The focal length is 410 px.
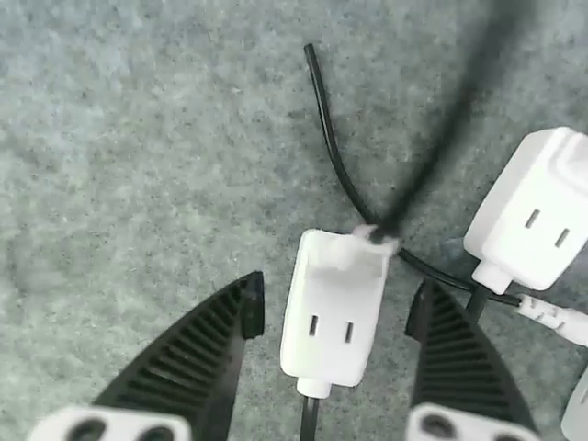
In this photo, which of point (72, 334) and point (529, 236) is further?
point (72, 334)

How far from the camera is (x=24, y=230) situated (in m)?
0.160

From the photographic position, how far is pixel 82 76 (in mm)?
155

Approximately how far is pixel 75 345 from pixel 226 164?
0.093 metres

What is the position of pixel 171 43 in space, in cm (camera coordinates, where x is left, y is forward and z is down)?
(4.8, 15.3, -6.5)

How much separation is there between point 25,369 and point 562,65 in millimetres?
235

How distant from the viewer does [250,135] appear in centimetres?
15.5

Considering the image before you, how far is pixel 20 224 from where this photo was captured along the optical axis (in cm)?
15.9

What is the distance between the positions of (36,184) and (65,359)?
6.9cm

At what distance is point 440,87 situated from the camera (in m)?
0.152

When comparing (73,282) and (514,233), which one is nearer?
(514,233)

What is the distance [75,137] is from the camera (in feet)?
0.513

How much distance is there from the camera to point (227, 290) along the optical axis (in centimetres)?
11.6

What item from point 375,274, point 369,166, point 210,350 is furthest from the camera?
point 369,166

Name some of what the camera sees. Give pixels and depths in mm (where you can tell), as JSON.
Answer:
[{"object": "white two-slot socket", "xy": [333, 308], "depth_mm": 136}, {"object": "black cord", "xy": [331, 139]}]

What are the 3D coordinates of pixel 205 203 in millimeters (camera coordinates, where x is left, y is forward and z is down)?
(37, 157, -7)

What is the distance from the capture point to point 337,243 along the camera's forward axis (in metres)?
0.134

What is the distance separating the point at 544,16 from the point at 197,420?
170 millimetres
